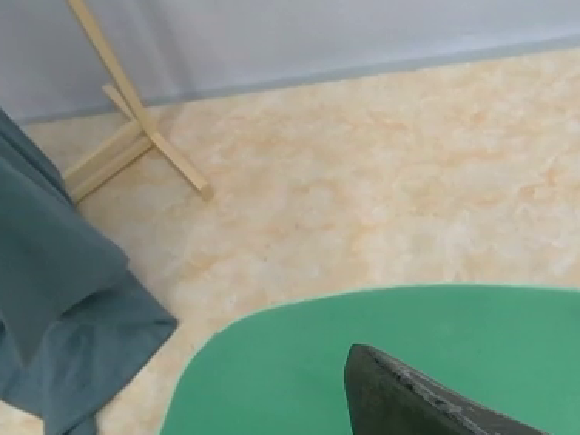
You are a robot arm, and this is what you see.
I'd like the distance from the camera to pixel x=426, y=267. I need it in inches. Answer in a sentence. Relative to the camera, pixel x=426, y=267 sits at a depth of 24.0 in.
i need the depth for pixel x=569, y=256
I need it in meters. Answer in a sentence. Along the camera's viewing axis, pixel x=569, y=256 is 0.583 m out.
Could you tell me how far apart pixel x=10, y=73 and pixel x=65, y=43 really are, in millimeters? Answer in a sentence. Pixel x=10, y=73 and pixel x=65, y=43 sit about 115 mm from each other.
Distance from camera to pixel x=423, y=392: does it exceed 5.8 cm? Yes
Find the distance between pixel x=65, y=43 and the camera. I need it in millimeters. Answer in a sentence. Relative to the camera, pixel x=65, y=43 sits at a depth of 837 mm.
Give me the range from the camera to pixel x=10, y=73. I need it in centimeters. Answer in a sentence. From the lens, pixel x=10, y=73 is about 88.9 cm away.
